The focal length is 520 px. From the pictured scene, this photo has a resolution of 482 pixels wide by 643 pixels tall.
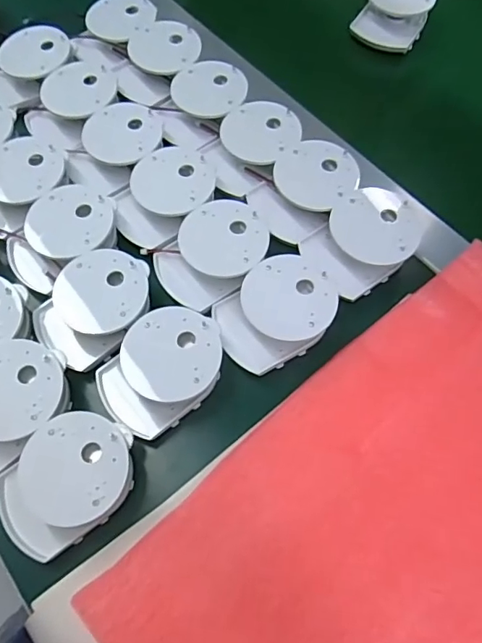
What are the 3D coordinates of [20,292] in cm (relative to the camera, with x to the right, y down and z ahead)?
(-15.0, -2.0, 35.1)

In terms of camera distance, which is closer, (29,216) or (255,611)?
(255,611)

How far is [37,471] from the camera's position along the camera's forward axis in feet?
0.98

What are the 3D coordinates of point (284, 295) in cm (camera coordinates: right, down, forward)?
(2.9, -1.8, 34.7)

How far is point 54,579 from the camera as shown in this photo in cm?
30.1

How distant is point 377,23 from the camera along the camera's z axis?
51.0 centimetres

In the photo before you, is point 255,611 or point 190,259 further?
point 190,259

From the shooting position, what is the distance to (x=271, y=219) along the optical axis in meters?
0.39

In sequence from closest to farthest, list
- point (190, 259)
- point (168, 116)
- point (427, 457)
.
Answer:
point (427, 457) → point (190, 259) → point (168, 116)

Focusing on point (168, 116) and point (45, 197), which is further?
point (168, 116)

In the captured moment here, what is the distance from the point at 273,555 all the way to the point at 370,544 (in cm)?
5.6

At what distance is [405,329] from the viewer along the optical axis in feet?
1.17

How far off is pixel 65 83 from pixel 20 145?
0.246 ft

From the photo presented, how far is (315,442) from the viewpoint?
32.8cm

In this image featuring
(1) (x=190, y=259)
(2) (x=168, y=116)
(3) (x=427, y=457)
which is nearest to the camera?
(3) (x=427, y=457)

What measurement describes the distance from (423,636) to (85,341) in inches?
10.38

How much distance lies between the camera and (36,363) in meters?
0.33

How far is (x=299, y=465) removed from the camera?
1.058ft

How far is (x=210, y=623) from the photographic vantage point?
0.938ft

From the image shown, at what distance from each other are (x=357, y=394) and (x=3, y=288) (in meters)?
0.24

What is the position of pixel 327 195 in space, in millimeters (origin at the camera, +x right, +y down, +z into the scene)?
(63, -92, 380)

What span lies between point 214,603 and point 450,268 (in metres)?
0.26

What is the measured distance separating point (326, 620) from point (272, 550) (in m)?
0.04
